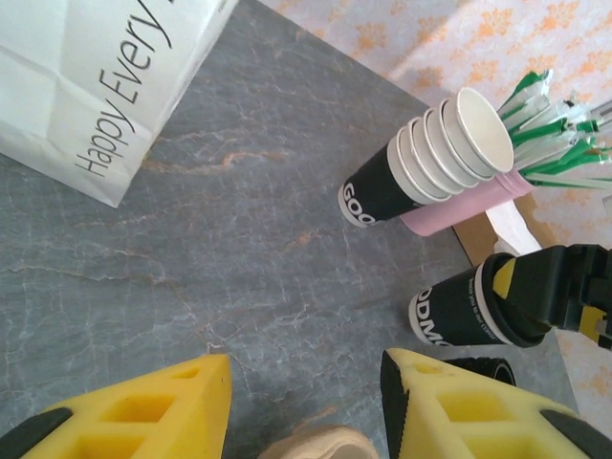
If the image were mistakenly rotated 180 degrees, which side of centre would the white paper bag near (97,72) land on, left or right?
Answer: right
Would turning the camera right reduce the error in centring the white paper bag near (97,72)?
Answer: no
